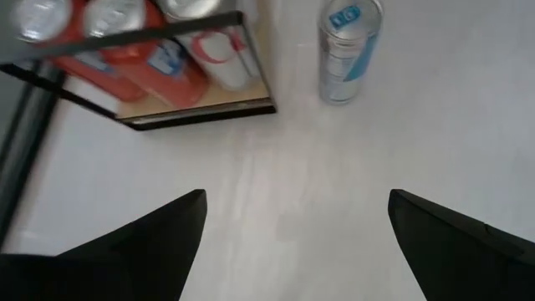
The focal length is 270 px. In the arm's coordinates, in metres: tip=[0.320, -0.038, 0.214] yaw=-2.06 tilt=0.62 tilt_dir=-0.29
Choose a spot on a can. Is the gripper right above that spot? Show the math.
Can: pixel (349, 17)
Going straight down, the gripper lands at: (305, 216)
Offset right in the image ~ 0.043 m
Offset up in the image ~ 0.149 m
Image right, in the arm's axes = (cos(yaw), sin(yaw)) = (cos(-2.06), sin(-2.06)) = (-0.470, -0.883)
Image up, in the arm's axes = (-sin(yaw), cos(yaw)) = (0.883, -0.470)
Move = offset right * image right + offset up * image up = 0.043 * (-0.470, -0.883) + 0.149 * (0.883, -0.470) = (0.111, -0.108) m
Goal = tip + move = (0.320, -0.038) + (0.111, -0.108) = (0.431, -0.146) m
Distance to move = sqrt(0.111**2 + (-0.108)**2) = 0.155 m
Lined up (within 0.02 m)? 0.155 >= 0.02, so no
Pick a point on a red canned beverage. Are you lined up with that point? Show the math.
Red canned beverage: pixel (48, 19)
Going straight down, the gripper lands at: (305, 216)
Offset right in the image ~ -0.189 m
Offset up in the image ~ 0.145 m
Image right, in the arm's axes = (cos(yaw), sin(yaw)) = (cos(-2.06), sin(-2.06)) = (-0.470, -0.883)
Image up, in the arm's axes = (-sin(yaw), cos(yaw)) = (0.883, -0.470)
Move = offset right * image right + offset up * image up = -0.189 * (-0.470, -0.883) + 0.145 * (0.883, -0.470) = (0.217, 0.099) m
Goal = tip + move = (0.320, -0.038) + (0.217, 0.099) = (0.537, 0.061) m
Distance to move = sqrt(0.217**2 + 0.099**2) = 0.239 m
Lined up (within 0.02 m)? 0.239 >= 0.02, so no
